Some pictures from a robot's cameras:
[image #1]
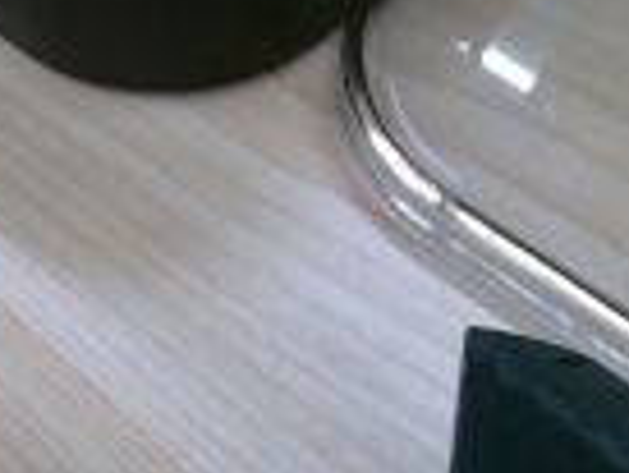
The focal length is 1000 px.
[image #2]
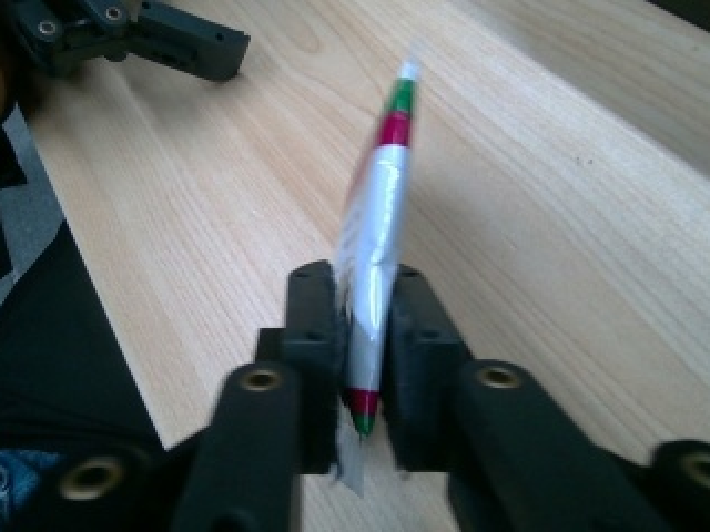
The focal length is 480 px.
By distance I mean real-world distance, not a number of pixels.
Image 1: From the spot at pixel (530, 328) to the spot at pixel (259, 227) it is 4.8 cm.
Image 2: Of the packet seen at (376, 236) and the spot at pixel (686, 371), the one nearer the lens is the packet seen at (376, 236).
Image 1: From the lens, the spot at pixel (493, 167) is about 19.0 cm away.
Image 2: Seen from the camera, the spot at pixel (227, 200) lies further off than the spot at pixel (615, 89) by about 2.9 cm.
